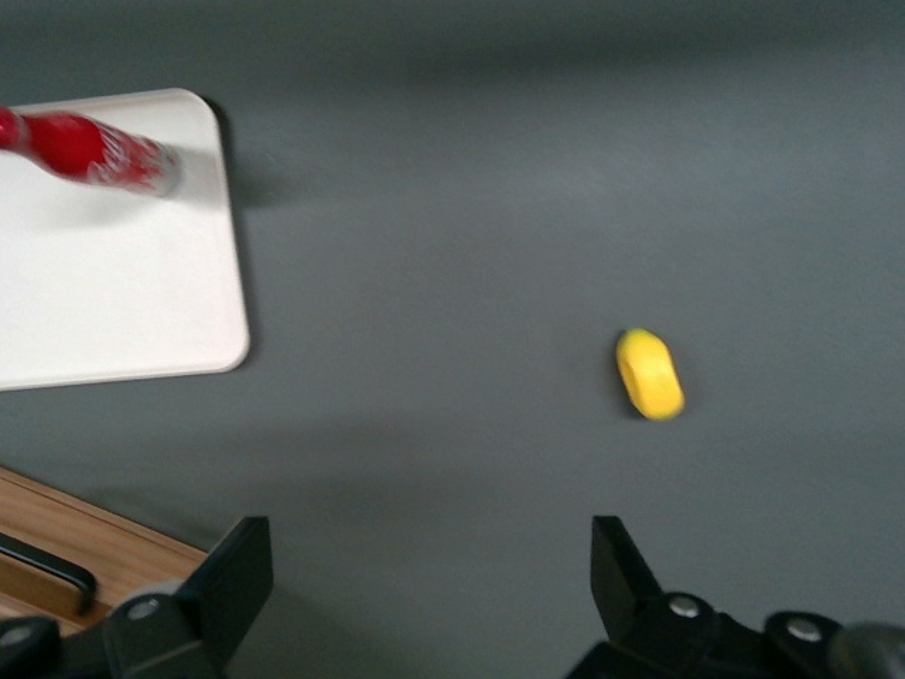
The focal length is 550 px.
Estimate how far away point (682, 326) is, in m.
0.521
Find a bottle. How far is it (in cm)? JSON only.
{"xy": [71, 144], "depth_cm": 39.0}
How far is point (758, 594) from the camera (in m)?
0.554
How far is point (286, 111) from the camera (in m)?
0.507
